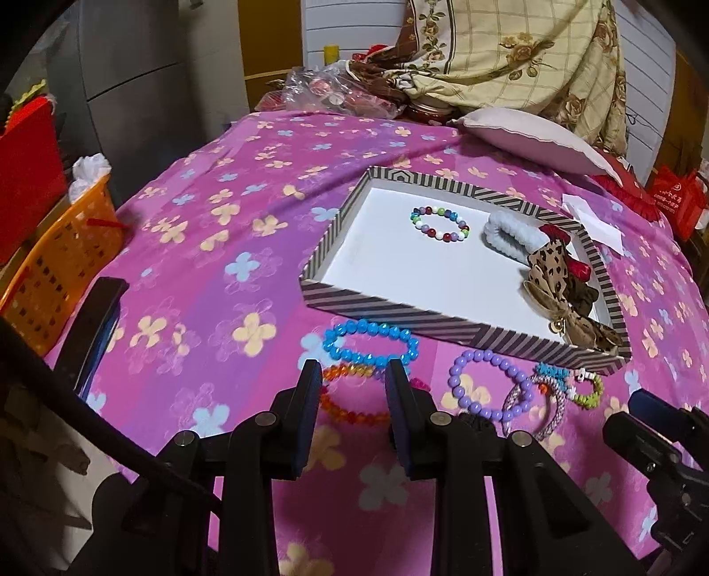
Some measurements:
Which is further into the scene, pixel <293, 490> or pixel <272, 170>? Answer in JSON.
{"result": "pixel <272, 170>"}
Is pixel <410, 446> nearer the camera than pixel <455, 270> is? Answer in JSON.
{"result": true}
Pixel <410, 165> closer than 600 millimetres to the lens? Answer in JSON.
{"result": true}
